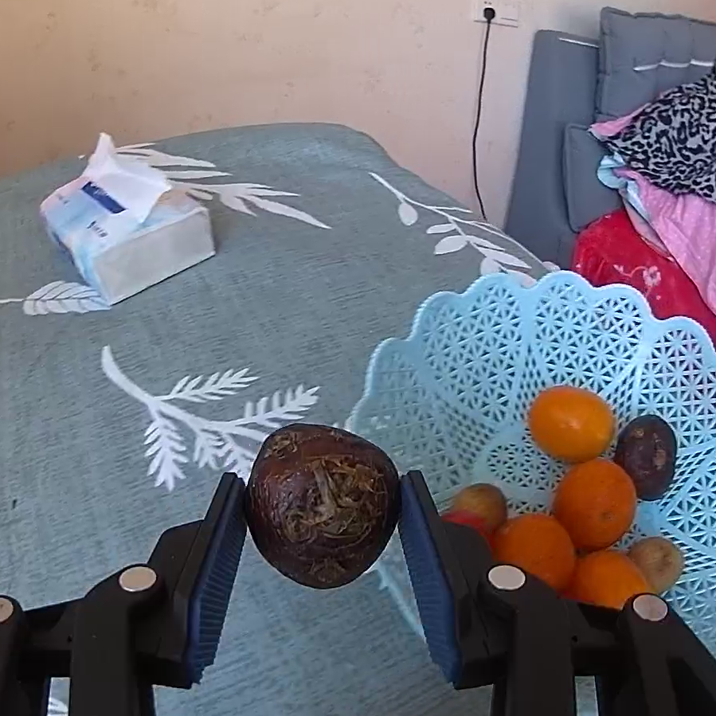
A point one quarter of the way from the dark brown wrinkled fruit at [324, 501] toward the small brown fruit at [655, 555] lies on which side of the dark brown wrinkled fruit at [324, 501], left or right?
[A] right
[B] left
A
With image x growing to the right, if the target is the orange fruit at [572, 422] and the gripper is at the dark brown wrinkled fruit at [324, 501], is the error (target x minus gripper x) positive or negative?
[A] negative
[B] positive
B
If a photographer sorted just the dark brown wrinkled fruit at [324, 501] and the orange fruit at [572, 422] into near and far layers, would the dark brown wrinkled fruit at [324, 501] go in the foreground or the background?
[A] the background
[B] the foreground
B
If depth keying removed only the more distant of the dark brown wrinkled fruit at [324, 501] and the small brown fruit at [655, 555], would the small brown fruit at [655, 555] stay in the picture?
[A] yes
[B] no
B
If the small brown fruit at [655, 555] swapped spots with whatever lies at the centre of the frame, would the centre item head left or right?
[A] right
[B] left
A
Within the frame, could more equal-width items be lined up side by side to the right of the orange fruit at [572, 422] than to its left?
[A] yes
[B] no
B
